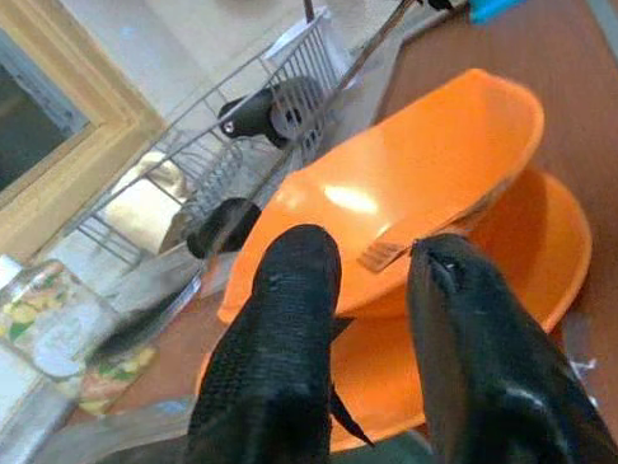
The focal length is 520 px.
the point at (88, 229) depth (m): 0.593
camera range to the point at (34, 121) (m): 0.703
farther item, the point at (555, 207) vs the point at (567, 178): point at (567, 178)
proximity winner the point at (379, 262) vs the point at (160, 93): point at (379, 262)
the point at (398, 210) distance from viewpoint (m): 0.344
